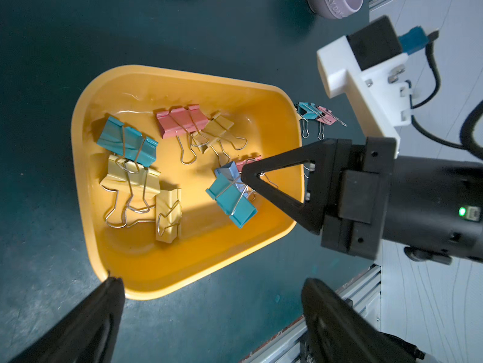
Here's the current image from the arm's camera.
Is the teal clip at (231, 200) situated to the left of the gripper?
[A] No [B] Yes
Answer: A
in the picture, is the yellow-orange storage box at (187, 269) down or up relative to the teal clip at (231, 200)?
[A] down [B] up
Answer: A
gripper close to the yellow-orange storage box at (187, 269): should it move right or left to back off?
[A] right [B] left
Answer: A
